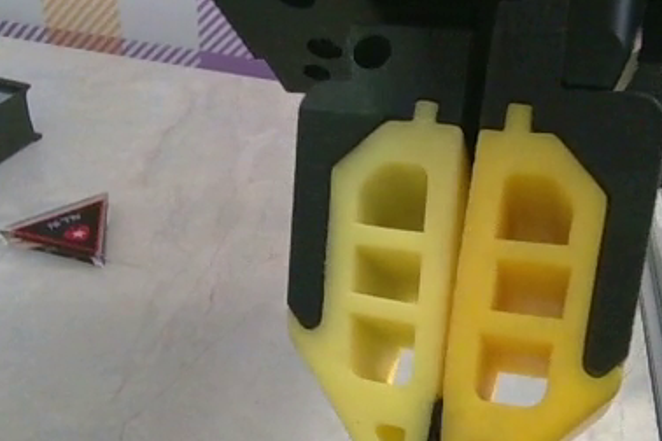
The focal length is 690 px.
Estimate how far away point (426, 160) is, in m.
0.103
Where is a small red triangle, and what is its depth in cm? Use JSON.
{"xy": [69, 231], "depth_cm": 41.1}
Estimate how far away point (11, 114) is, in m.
0.478
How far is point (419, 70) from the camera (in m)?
0.105
